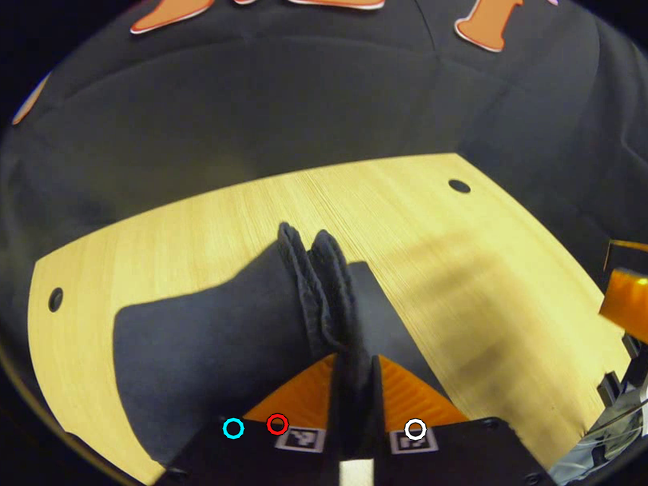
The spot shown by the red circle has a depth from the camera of 0.066 m.
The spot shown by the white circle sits 0.058 m from the camera.
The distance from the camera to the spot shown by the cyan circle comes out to 0.058 m.
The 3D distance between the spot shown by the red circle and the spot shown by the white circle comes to 0.047 m.
